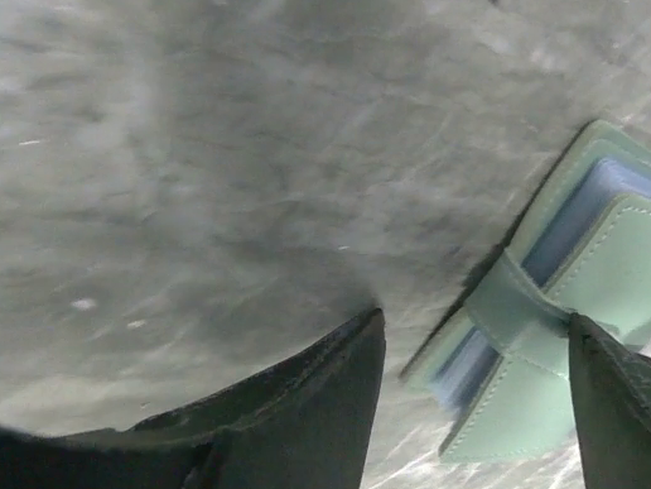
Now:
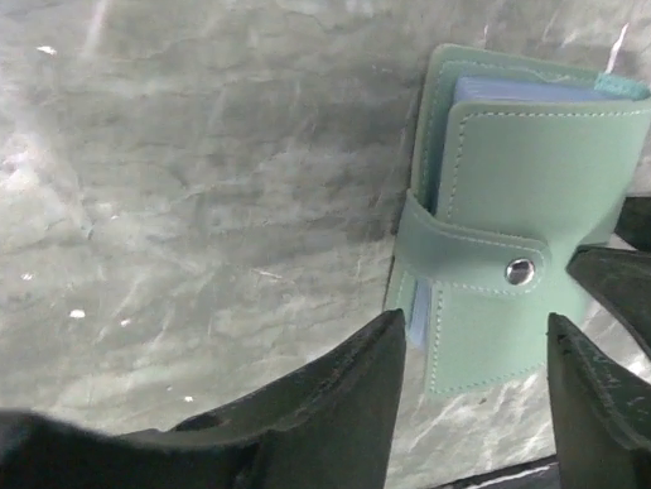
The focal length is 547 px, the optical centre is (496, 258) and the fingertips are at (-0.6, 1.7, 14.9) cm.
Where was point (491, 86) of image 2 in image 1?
[628, 174]
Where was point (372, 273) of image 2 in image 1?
[416, 321]
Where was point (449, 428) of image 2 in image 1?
[403, 483]
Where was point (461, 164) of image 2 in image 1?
[596, 250]
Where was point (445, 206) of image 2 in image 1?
[560, 284]
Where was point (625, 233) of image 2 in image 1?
out of view
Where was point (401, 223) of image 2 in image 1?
[486, 280]
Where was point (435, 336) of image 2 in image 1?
[482, 404]
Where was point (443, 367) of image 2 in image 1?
[470, 434]
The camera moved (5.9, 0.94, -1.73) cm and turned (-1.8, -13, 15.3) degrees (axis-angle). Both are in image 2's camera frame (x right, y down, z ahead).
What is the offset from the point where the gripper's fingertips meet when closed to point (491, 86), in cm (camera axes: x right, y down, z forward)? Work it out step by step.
In image 1: (628, 174)
Lens distortion: small
With the camera's turn undone = (628, 174) rotated by (1.8, 13, -15.3) degrees = (736, 97)
Shift in x = 736 − 491 = 245 px
Pixels from centre = 736 − 496 = 240 px
Depth = (focal length × move right − pixels from centre × move ahead) ÷ shift = (547 × 5.9 − 240 × (-1.73)) ÷ 245 = (3227.3 − (-415.2)) ÷ 245 = 3642.5 ÷ 245 = 14.9 cm
Right of the camera = (x − centre x) × depth ÷ focal length = (491 − 496) × 14.9 ÷ 547 = -0.1 cm
Down from the camera = (y − centre y) × depth ÷ focal length = (86 − 258) × 14.9 ÷ 547 = -4.7 cm
Offset = (right, down, depth) − fingertips = (-0.1, -4.7, 14.9) − (-0.6, 1.7, 14.9) = (0.5, -6.4, 0.0) cm
Would closing now pinch that exact spot? no
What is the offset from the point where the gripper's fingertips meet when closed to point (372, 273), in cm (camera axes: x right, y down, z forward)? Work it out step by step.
In image 1: (416, 321)
Lens distortion: small
With the camera's turn undone = (416, 321) rotated by (1.8, 13, -15.3) degrees = (556, 306)
Shift in x = 556 − 372 = 184 px
Pixels from centre = 556 − 496 = 60 px
Depth = (focal length × move right − pixels from centre × move ahead) ÷ shift = (547 × 5.9 − 60 × (-1.73)) ÷ 184 = (3227.3 − (-103.8)) ÷ 184 = 3331.1 ÷ 184 = 18.1 cm
Right of the camera = (x − centre x) × depth ÷ focal length = (372 − 496) × 18.1 ÷ 547 = -4.1 cm
Down from the camera = (y − centre y) × depth ÷ focal length = (273 − 258) × 18.1 ÷ 547 = 0.5 cm
Offset = (right, down, depth) − fingertips = (-4.1, 0.5, 18.1) − (-0.6, 1.7, 14.9) = (-3.5, -1.2, 3.2) cm
Would closing now pinch that exact spot? no
